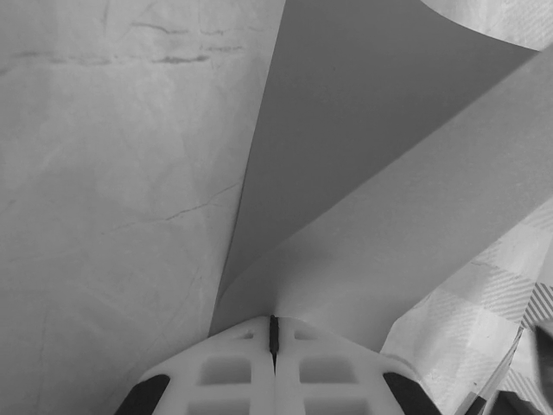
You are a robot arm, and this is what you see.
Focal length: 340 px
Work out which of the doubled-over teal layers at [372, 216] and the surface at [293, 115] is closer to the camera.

The surface at [293, 115].

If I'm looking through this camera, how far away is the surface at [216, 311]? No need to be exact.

Approx. 8 cm.

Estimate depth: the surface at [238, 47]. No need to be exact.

Approx. 6 cm.

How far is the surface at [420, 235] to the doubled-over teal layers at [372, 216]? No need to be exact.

Approx. 3 cm.

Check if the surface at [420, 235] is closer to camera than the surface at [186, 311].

No.

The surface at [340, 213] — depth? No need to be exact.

Approx. 9 cm.

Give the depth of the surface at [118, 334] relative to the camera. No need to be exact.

Approx. 6 cm.

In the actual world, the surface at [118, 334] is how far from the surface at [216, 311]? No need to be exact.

Approx. 2 cm.

